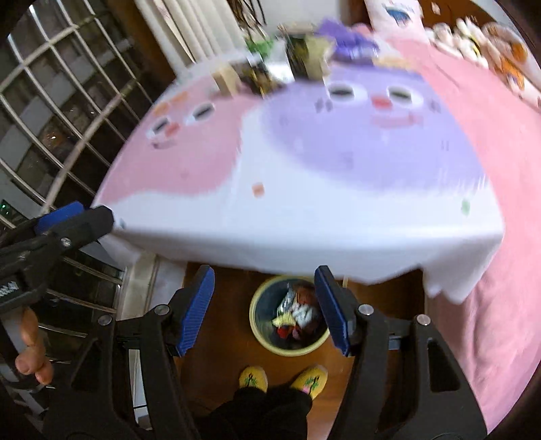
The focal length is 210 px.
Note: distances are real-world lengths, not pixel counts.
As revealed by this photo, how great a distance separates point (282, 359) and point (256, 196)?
0.76 m

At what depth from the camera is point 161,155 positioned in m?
0.33

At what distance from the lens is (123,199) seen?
1.017ft

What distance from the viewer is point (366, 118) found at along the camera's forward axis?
249mm

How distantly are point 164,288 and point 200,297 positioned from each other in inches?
33.27

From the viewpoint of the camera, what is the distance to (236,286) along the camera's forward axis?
887 mm

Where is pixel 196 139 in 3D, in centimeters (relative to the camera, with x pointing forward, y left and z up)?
(32.5, 11.9, 12.5)

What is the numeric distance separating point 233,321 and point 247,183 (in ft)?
2.53

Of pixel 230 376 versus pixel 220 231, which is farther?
pixel 230 376

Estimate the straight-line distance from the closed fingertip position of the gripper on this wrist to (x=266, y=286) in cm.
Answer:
51.4

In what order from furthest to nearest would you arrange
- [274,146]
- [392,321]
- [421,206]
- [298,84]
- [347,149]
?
[298,84] → [274,146] → [347,149] → [421,206] → [392,321]

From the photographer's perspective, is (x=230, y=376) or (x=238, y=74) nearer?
(x=238, y=74)

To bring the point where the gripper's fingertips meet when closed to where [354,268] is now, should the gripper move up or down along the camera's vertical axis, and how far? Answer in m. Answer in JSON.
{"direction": "down", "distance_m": 0.031}

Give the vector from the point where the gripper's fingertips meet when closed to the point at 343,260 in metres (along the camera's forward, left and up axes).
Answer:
(0.084, -0.083, -0.016)

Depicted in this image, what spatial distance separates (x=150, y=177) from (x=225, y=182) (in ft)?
0.52

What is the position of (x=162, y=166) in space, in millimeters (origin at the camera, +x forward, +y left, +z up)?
(316, 176, 78)

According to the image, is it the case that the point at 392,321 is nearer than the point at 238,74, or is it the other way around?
the point at 392,321

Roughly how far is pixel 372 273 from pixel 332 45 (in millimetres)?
364

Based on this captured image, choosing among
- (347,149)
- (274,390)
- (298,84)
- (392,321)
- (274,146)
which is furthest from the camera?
(274,390)

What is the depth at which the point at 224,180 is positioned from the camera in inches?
10.16

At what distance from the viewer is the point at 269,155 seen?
0.26 meters

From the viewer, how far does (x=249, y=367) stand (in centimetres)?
68.2

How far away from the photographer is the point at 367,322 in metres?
0.06

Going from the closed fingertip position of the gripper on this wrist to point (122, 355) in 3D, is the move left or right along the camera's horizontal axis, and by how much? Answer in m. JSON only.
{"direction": "left", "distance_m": 0.057}

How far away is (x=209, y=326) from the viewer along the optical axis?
0.83 metres

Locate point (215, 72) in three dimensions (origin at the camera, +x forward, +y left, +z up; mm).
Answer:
(332, 100, 274)

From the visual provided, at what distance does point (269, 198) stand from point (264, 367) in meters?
0.79
